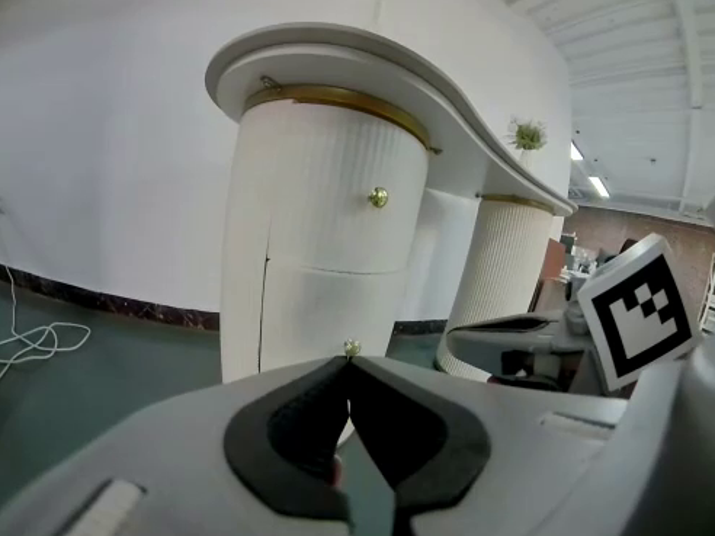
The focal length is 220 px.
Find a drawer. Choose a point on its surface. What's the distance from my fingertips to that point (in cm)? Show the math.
Where the fingertips would meet: at (361, 354), depth ~ 11.0 cm
Drawer: at (336, 154), depth ~ 27.0 cm
Ahead = object depth - fingertip depth = 27.0 - 11.0 = 16.0 cm
Right of the fingertips ~ -2.1 cm
Down from the fingertips ~ -18.2 cm
Straight-line distance = sqrt(ahead**2 + right**2 + down**2) = sqrt(16.0**2 + (-2.1)**2 + (-18.2)**2) = 24.3 cm
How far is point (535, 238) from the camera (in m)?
0.605
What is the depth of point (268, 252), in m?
0.298
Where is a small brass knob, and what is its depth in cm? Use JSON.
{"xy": [378, 198], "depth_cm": 28.3}
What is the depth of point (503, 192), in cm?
60.5
